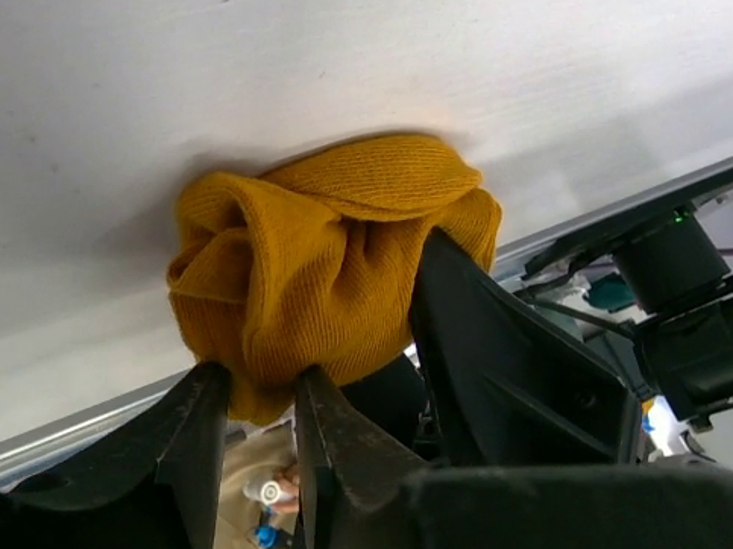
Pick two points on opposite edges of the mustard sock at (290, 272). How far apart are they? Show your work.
Physical size ≈ 8.3 cm
Endpoints: (180, 326), (482, 180)
Size in the image = sqrt((482 - 180)^2 + (326 - 180)^2) = 335 px
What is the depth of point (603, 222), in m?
0.40
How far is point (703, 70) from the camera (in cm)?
18.1
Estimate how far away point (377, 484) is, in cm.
7.1
